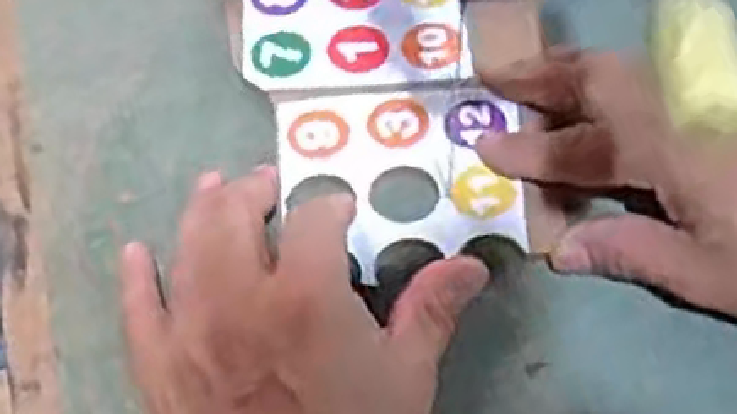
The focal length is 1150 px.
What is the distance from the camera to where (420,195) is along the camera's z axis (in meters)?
0.470

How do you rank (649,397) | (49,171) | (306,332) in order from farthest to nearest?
(49,171)
(649,397)
(306,332)

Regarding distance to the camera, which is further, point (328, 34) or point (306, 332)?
point (328, 34)

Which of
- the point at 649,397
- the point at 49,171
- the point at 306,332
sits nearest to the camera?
the point at 306,332

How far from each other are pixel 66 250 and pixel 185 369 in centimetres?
9.9

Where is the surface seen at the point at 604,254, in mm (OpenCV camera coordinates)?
(90, 18, 445)

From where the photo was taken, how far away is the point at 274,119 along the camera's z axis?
0.486 m

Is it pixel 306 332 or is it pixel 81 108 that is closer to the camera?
pixel 306 332

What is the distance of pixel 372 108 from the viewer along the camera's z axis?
1.592 ft

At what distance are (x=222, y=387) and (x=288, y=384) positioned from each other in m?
0.025

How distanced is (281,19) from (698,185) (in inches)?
7.70

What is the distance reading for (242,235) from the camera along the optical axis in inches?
16.70

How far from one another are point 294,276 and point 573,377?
12.0 centimetres

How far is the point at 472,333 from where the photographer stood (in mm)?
464

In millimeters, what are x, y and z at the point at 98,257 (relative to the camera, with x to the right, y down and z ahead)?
(-110, 20, 476)

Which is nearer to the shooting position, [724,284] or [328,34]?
[724,284]

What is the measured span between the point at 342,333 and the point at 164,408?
0.070 meters

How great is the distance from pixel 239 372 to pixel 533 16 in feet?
0.665

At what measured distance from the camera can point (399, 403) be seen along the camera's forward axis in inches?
16.21

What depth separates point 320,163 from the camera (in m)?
0.476

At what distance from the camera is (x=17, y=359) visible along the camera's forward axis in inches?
18.30

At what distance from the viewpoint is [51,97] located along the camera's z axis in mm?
503

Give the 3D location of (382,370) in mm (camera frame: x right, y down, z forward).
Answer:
(5, 57, 409)
